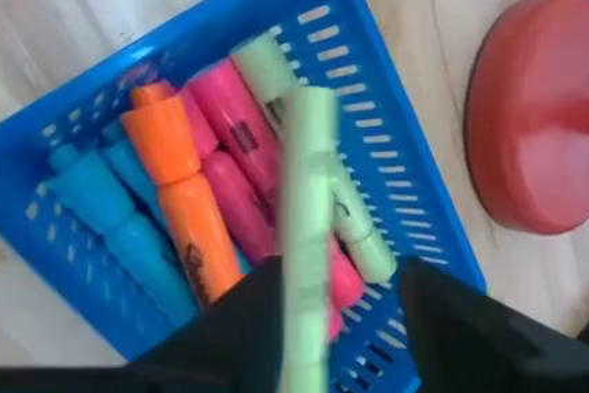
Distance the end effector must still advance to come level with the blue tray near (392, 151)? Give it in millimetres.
Around 63 mm forward.
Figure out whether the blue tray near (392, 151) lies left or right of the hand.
It's right for the blue tray near (392, 151).
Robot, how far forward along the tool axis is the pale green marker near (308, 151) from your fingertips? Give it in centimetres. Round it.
Roughly 4 cm.
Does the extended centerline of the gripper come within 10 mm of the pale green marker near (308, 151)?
no
